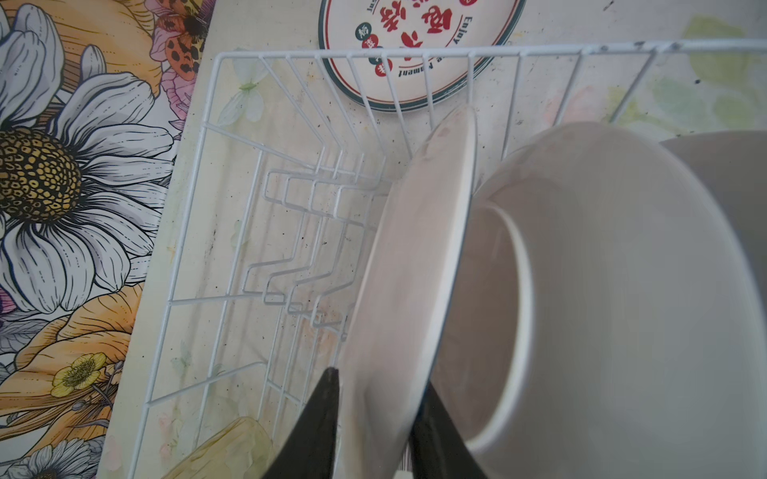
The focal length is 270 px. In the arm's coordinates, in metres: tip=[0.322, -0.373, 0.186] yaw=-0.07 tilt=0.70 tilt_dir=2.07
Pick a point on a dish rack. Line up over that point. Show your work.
Dish rack: at (216, 166)
Going straight down, the gripper lands at: (447, 308)
Error right in the picture ≈ -0.311 m
Error up in the picture ≈ 0.169 m
Picture right, in the arm's axes = (cos(yaw), sin(yaw)) = (cos(-0.07), sin(-0.07)) = (0.998, -0.070)
Picture up, in the arm's axes = (-sin(yaw), cos(yaw)) = (0.070, 0.998)
Move = error right × picture right + error up × picture up = -0.311 × (0.998, -0.070) + 0.169 × (0.070, 0.998) = (-0.299, 0.190) m
New position = tip + move = (0.322, -0.373) + (-0.299, 0.190) = (0.023, -0.183) m
Length of the move = √((-0.299)² + 0.190²) = 0.354 m
Lined up to begin with (within 0.02 m)? 0.354 ≥ 0.02, so no
